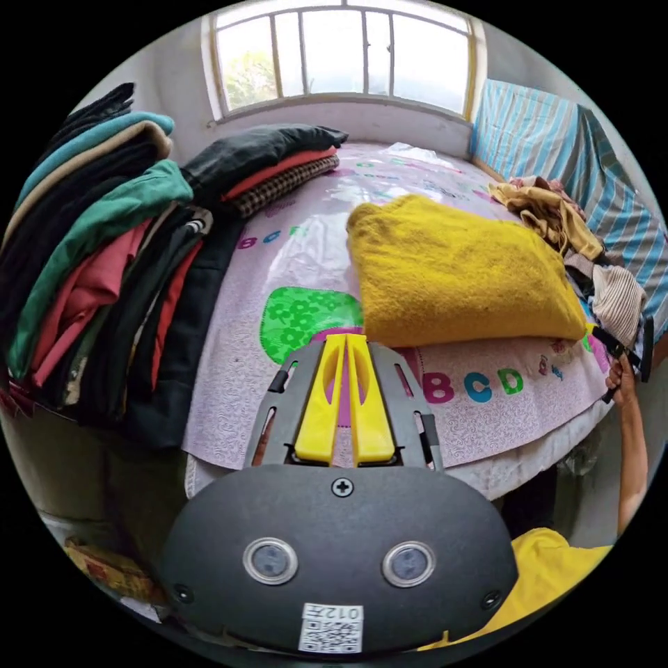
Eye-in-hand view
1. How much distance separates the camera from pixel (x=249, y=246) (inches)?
14.3 inches.
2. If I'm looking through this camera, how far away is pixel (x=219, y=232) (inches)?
13.9 inches.
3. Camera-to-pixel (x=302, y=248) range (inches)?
13.2 inches.
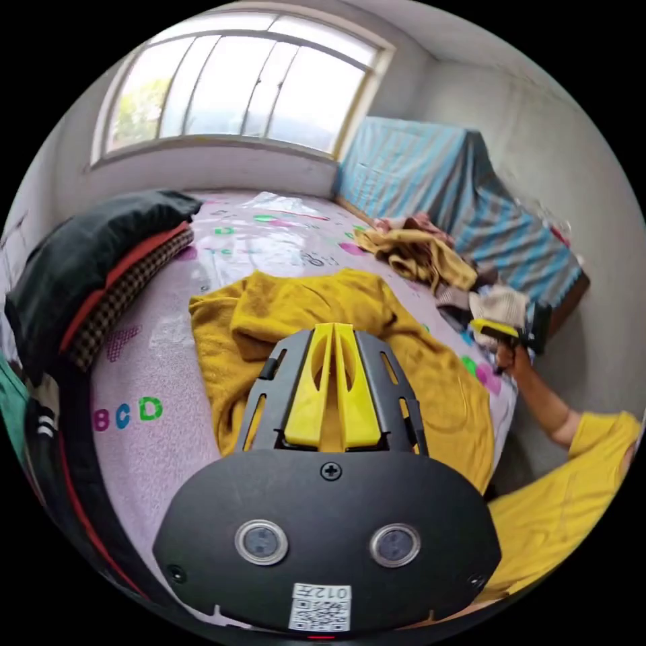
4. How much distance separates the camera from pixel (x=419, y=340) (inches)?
18.9 inches.
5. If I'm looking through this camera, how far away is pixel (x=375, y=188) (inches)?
49.1 inches.
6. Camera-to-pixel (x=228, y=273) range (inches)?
19.0 inches.
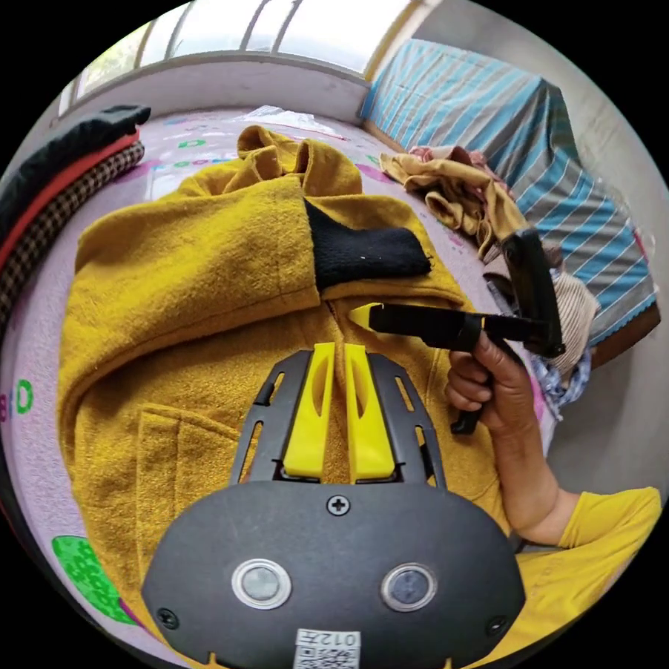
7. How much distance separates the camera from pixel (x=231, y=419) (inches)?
5.4 inches.
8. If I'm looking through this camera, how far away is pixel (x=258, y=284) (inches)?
6.3 inches.
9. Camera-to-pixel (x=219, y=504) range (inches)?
1.6 inches.
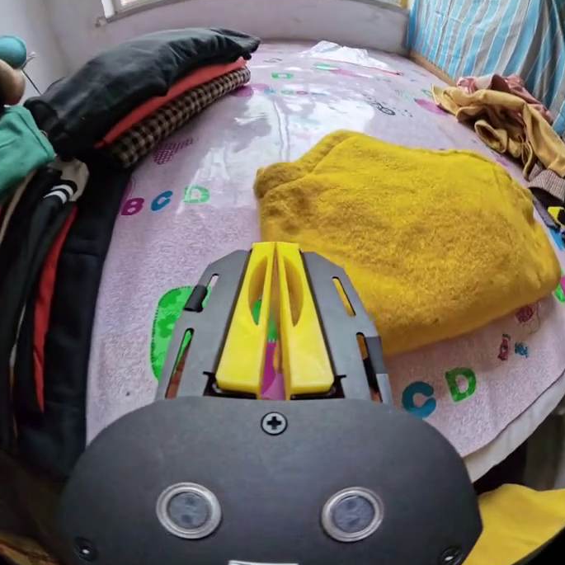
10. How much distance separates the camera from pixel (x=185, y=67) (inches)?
12.2 inches.
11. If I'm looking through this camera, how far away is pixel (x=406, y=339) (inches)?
7.8 inches.
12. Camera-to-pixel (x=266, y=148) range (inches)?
15.8 inches.
